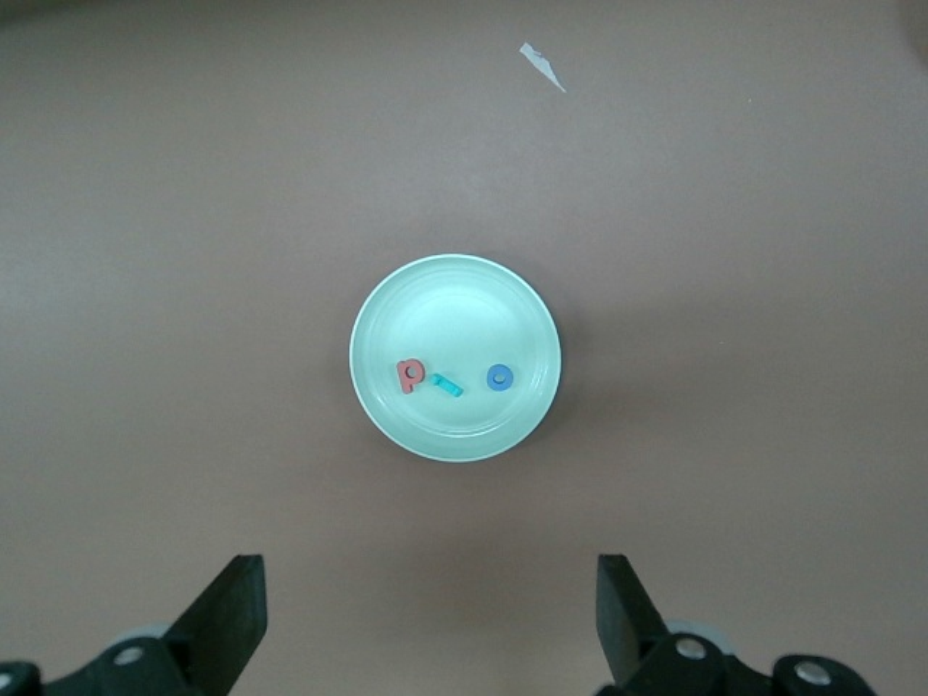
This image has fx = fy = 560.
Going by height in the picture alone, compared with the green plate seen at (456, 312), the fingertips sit lower.
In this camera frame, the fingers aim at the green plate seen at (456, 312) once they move up.
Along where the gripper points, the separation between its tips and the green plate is 378mm.
